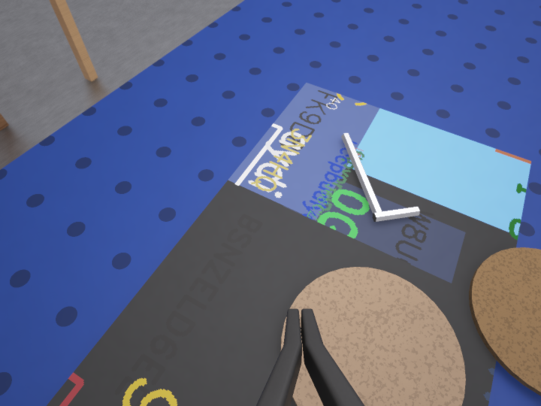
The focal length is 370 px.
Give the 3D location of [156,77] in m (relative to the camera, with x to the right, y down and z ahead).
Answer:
(-0.114, -0.126, 0.365)

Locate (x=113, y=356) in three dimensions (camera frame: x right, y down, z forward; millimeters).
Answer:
(-90, 88, 210)

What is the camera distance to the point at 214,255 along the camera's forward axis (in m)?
0.249

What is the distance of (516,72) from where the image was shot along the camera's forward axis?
1.252 feet

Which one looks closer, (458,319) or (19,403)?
(19,403)

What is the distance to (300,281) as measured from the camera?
239mm

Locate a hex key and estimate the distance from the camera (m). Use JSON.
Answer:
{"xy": [370, 191], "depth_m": 0.275}

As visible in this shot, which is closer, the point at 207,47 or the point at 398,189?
the point at 398,189

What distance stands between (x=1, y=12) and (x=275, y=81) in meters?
1.978

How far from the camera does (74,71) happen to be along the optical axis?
1.446 metres

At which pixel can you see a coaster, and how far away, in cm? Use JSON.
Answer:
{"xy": [382, 340], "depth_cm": 21.4}

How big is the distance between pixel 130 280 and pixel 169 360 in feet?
0.197

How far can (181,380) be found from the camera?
203 mm

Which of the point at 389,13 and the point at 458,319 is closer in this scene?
the point at 458,319

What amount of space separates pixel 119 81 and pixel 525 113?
140.7cm

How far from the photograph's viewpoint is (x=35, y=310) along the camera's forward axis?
0.227m

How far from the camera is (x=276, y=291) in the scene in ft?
0.770

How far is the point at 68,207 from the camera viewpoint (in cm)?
27.2

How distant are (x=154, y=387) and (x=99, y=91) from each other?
1414 millimetres
